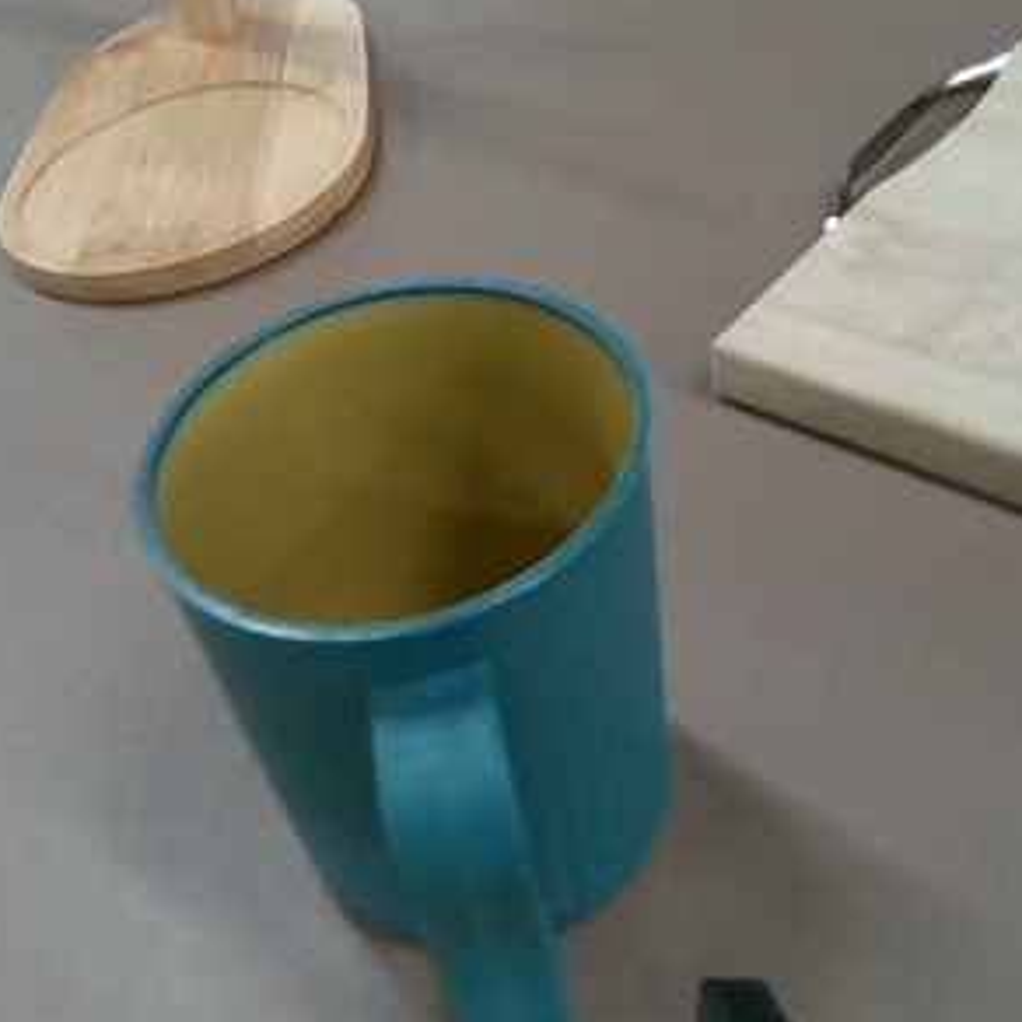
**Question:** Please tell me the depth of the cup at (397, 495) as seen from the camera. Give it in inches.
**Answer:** 10.7 inches.

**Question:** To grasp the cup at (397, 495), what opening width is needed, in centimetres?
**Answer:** 7.1 centimetres.

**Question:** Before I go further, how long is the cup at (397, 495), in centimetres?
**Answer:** 12.0 centimetres.

